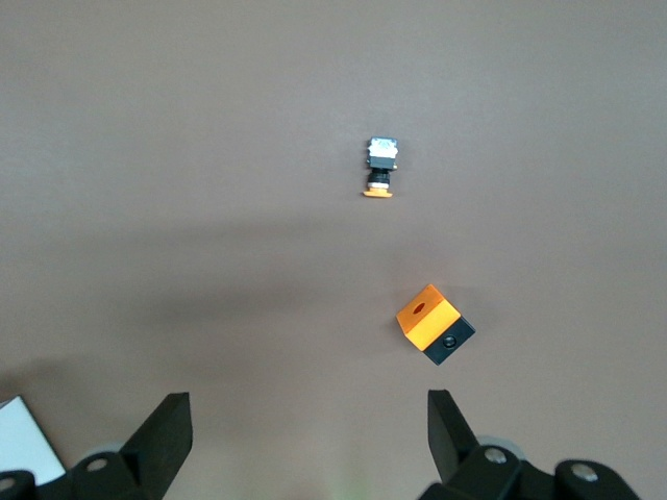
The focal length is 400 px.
- the surface at [418, 47] distance to camera (mm): 524
- estimated 3D distance, the surface at [364, 202] to the orange-capped pushbutton near [380, 168] (mm): 56
- lens-to-orange-capped pushbutton near [380, 168] distance (mm): 535
- nearer of the surface at [487, 463] and the surface at [187, 46]: surface at [487, 463]
- depth of the surface at [522, 83] (mm): 537
